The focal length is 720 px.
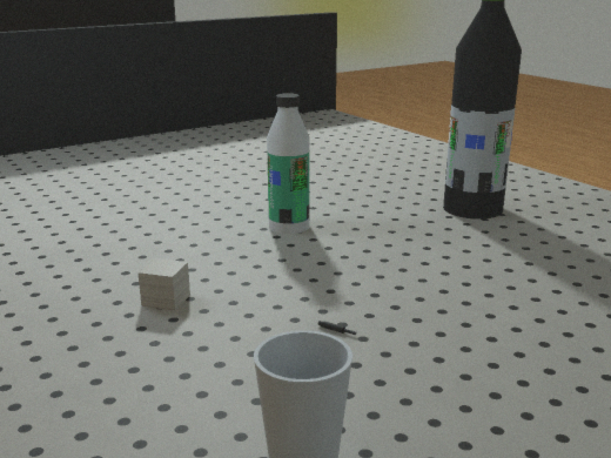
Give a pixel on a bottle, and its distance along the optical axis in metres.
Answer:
[482, 112], 0.987 metres

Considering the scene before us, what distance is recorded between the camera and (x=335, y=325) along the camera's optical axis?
0.728 meters

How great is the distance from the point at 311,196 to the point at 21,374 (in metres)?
0.584

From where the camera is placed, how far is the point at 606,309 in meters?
0.776

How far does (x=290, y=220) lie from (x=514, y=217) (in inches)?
12.98

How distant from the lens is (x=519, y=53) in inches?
38.48

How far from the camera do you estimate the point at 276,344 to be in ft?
1.683

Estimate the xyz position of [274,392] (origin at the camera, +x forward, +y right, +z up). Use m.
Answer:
(0.469, -0.021, -0.108)

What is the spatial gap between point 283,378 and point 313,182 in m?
0.767

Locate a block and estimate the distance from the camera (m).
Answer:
[163,284], 0.767 m

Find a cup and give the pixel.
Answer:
(303, 408)

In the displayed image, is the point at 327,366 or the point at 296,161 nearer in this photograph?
the point at 327,366

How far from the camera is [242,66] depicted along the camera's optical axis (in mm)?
1600

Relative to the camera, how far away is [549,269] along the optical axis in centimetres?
87.5

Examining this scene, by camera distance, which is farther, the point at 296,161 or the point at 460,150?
the point at 460,150

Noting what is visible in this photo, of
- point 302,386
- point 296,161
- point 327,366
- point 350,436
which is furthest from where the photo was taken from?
point 296,161

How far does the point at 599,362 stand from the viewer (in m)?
0.675

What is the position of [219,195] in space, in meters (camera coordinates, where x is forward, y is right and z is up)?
(1.145, -0.138, 0.053)

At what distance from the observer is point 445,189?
106.6 cm

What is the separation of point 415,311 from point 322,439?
1.023 ft
